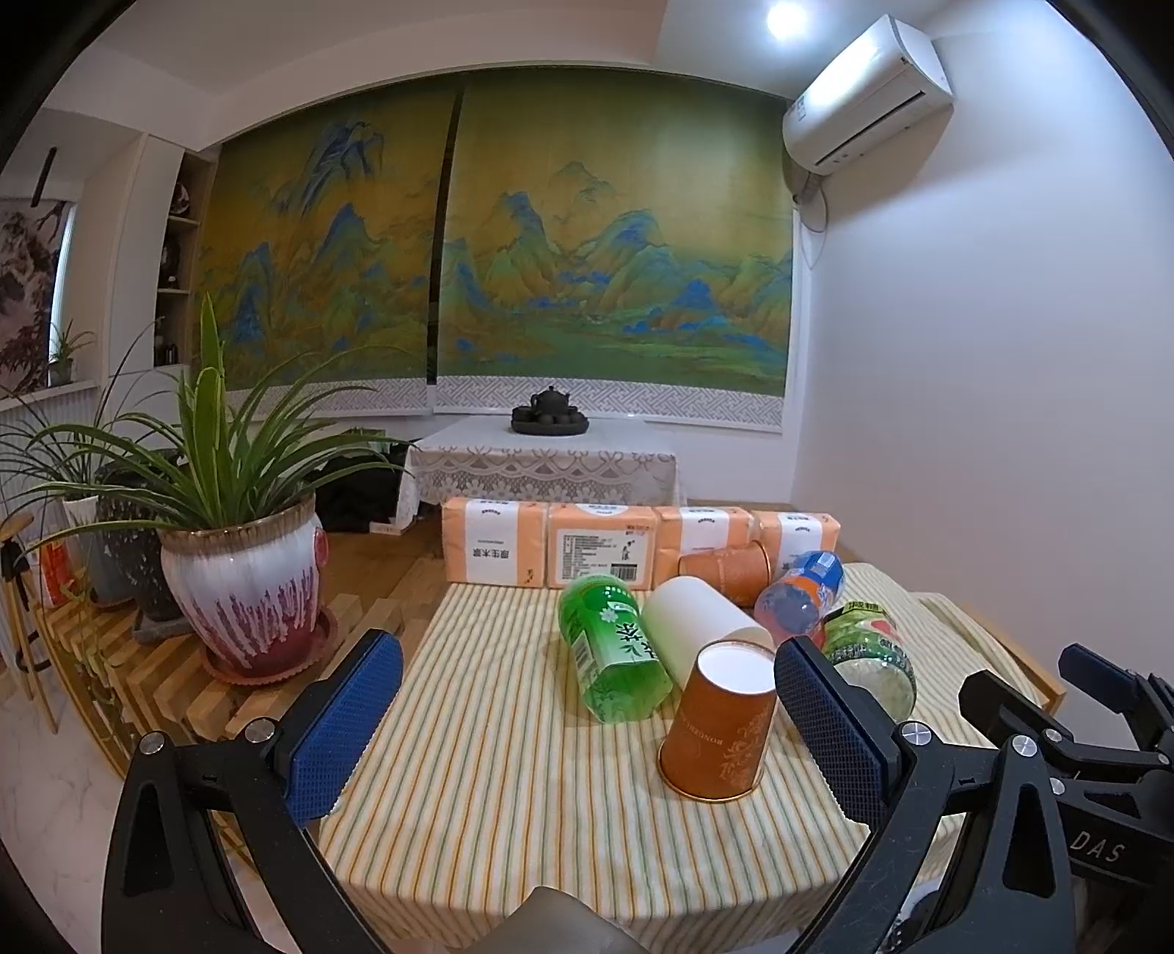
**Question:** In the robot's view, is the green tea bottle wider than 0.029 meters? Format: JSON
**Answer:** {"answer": true}

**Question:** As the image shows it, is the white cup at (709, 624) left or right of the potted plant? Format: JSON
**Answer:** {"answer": "right"}

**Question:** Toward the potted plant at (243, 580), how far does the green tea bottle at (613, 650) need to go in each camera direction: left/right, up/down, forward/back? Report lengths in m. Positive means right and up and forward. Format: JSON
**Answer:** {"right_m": -0.26, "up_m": 0.04, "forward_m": -0.03}

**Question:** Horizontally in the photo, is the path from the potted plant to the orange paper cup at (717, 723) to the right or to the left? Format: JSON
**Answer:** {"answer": "right"}

